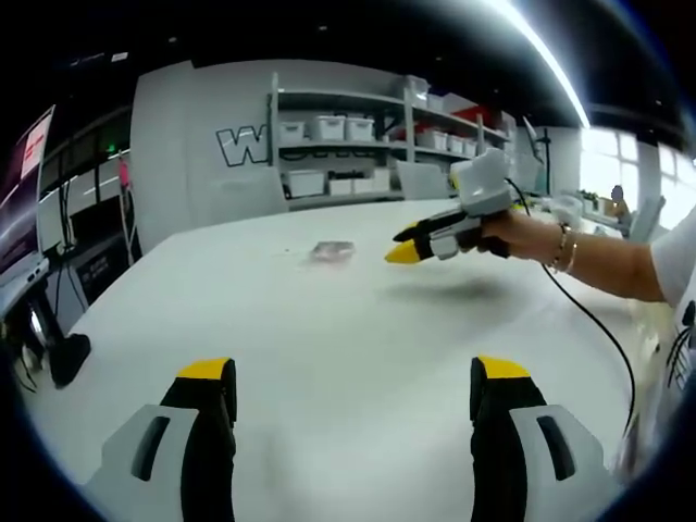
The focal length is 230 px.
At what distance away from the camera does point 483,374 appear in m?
0.084

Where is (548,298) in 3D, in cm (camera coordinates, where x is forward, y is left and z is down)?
(25.8, -30.5, 5.9)

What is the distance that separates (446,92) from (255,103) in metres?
3.381

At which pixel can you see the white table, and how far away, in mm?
[326, 325], 251 mm

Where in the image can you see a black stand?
[62, 353]

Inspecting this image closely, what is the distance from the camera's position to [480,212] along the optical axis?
248 millimetres

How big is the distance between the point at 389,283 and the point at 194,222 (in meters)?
3.202

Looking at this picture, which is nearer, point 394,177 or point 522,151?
point 394,177

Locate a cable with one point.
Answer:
(608, 332)

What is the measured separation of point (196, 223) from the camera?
2599 mm

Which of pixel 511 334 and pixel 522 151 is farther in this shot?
pixel 522 151

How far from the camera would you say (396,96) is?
2.939m

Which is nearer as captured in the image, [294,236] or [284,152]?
[294,236]

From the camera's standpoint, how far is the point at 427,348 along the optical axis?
20.8 cm

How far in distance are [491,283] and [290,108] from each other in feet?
10.667

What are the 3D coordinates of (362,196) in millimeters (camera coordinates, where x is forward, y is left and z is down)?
(2949, -133, -848)

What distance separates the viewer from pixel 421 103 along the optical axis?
260.2 centimetres

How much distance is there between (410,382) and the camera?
0.557ft

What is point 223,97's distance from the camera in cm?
223.9

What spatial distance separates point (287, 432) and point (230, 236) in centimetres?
69.8

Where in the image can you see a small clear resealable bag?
(332, 251)
